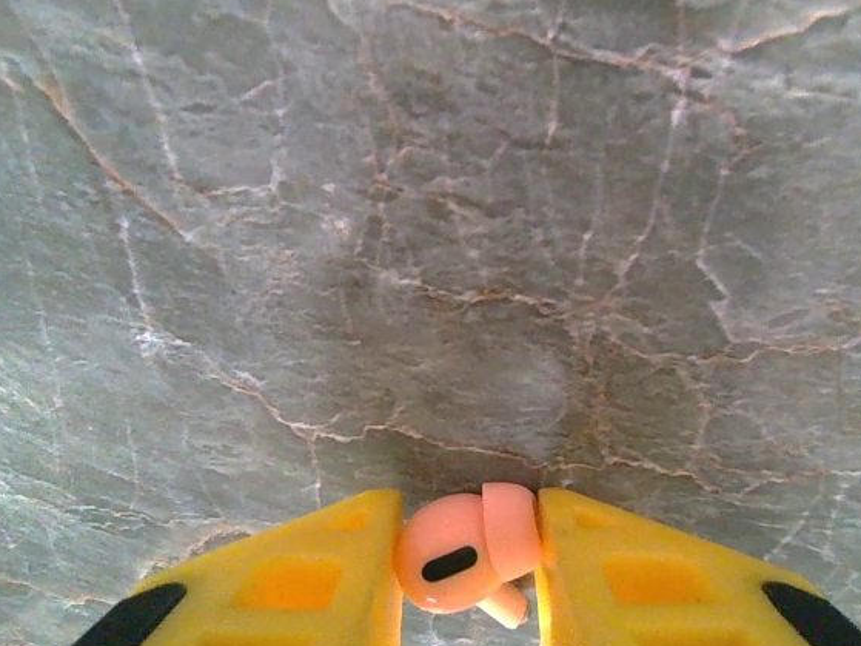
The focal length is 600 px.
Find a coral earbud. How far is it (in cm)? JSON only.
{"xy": [465, 543], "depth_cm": 8.2}
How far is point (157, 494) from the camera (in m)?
0.10
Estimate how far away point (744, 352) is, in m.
0.07
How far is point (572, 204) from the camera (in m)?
0.07
